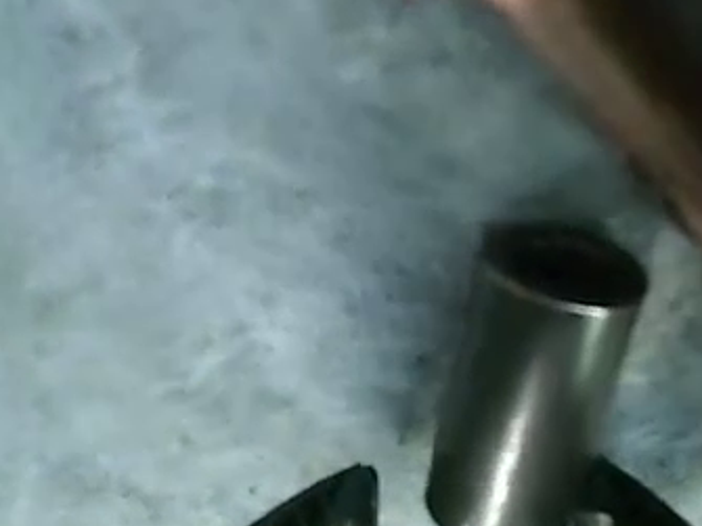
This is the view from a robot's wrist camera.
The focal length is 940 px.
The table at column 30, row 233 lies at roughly 115 millimetres from the camera.
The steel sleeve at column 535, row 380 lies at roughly 91 millimetres from the camera.
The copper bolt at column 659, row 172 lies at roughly 86 millimetres from the camera.
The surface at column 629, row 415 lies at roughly 107 millimetres from the camera.
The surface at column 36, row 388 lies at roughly 126 millimetres from the camera.
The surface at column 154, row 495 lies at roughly 130 millimetres from the camera.
